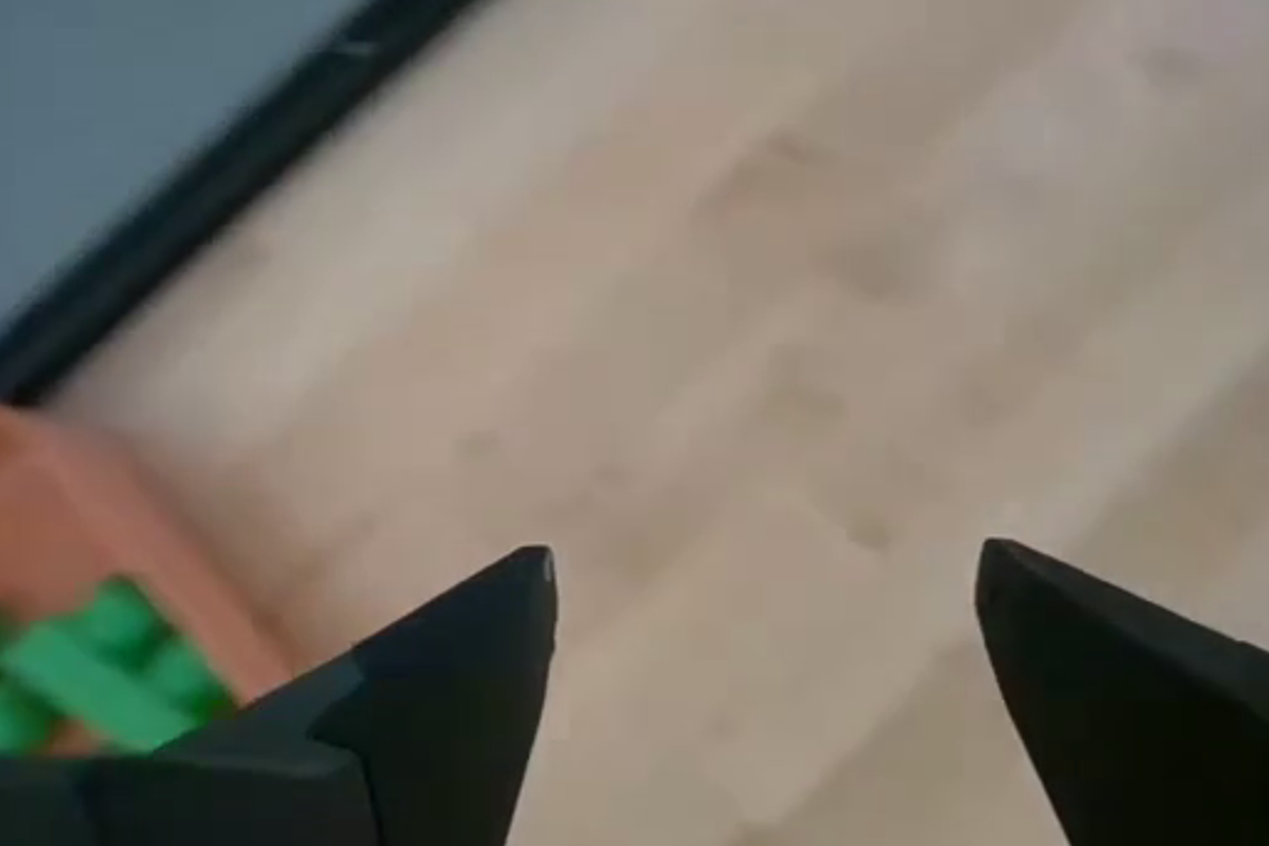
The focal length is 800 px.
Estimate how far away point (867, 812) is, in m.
0.30
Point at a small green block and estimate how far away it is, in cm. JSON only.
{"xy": [119, 619], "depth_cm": 26.3}
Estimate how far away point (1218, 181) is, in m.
0.31
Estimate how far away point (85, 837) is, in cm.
3.6
